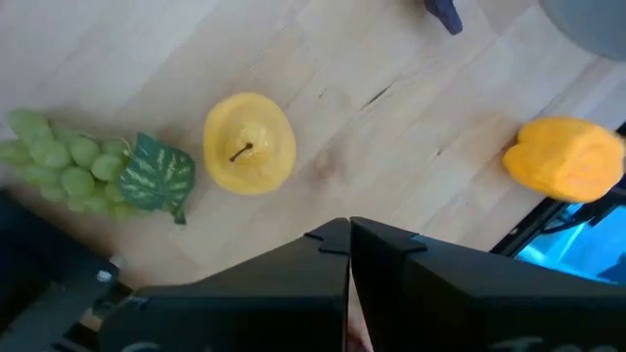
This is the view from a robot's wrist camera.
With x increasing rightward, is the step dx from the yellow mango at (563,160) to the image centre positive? no
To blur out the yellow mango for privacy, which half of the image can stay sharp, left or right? left
